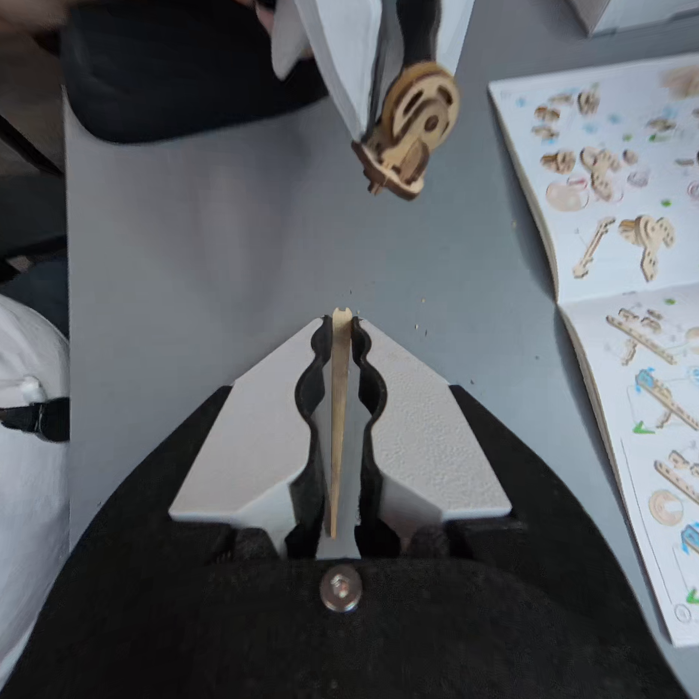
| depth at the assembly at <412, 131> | 9 centimetres |
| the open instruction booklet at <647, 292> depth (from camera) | 19 centimetres |
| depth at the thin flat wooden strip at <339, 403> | 17 centimetres |
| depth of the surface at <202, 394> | 18 centimetres |
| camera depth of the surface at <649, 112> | 21 centimetres |
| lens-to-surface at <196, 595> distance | 5 centimetres |
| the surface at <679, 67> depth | 22 centimetres |
